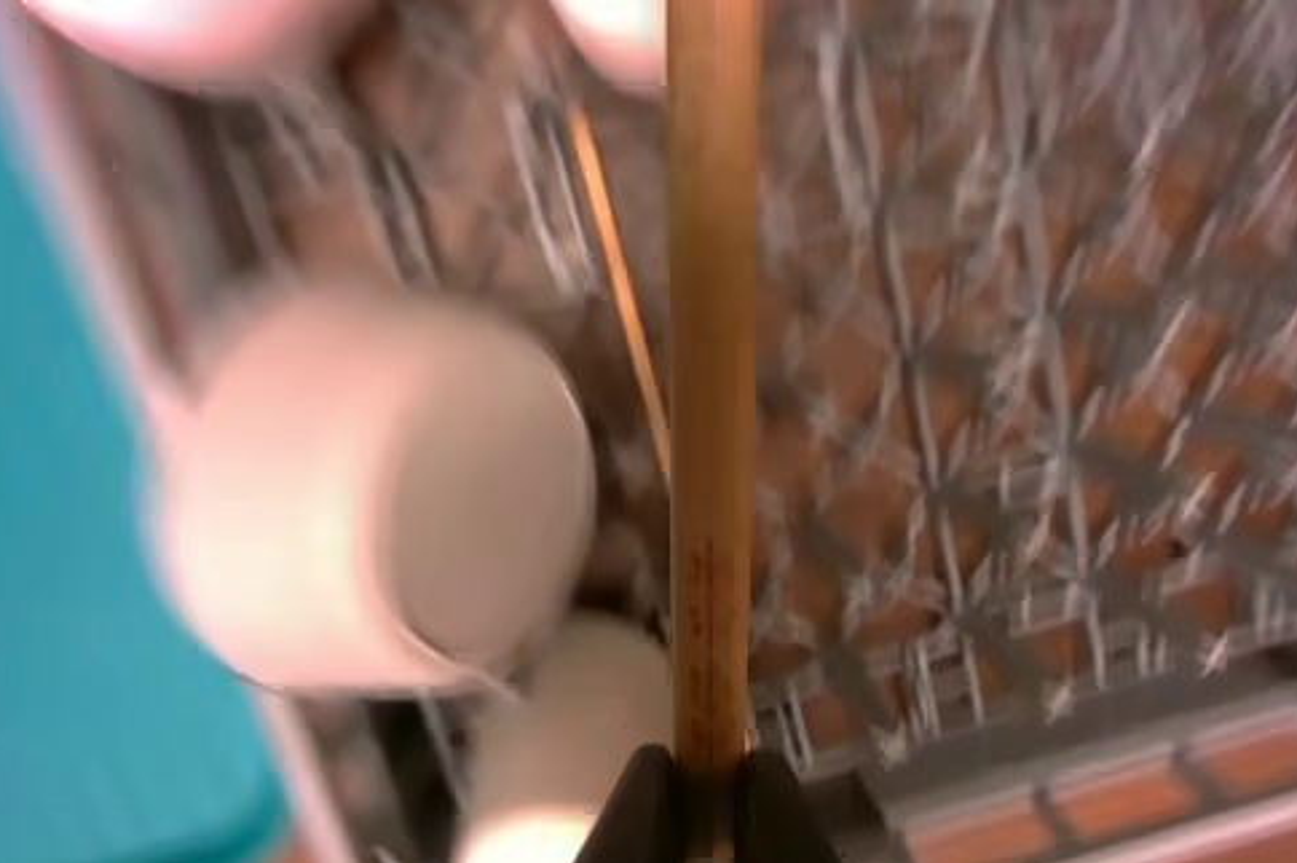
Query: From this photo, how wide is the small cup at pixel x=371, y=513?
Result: approximately 109 mm
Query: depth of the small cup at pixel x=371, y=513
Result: approximately 187 mm
